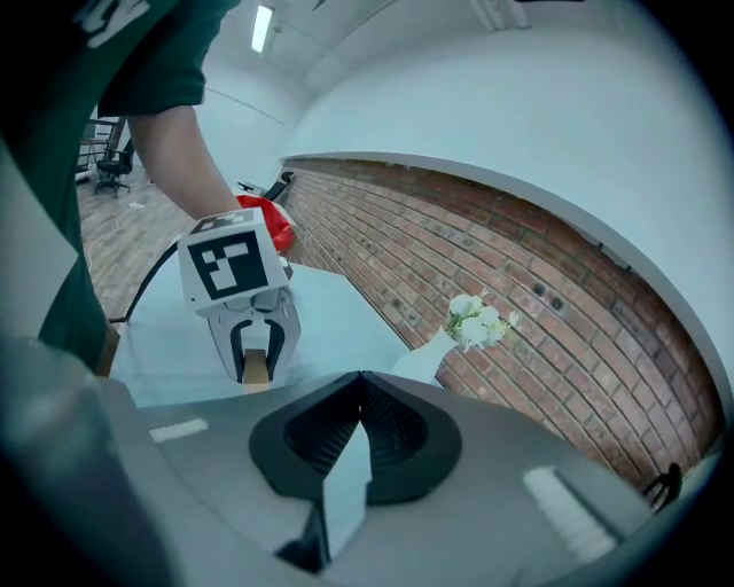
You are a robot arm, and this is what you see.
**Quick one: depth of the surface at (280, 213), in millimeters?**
Somewhere near 407 mm.

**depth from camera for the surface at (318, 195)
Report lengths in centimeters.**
Roughly 148.6 cm from the viewpoint.

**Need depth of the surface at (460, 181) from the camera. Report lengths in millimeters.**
614 mm from the camera.

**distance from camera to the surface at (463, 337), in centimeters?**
Somewhere near 31.0 cm.

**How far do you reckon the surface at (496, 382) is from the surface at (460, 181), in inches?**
Around 30.5 in, point to point.

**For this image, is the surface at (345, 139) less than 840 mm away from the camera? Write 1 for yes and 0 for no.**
0

